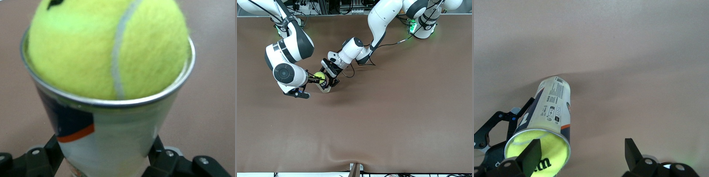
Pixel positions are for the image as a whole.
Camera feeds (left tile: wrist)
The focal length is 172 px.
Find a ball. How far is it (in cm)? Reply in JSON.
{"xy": [108, 34], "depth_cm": 5.9}
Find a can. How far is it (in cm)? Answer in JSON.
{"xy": [108, 145], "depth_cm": 8.3}
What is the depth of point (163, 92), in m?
0.067
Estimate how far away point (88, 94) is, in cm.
6.1
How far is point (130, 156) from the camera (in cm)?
10.1
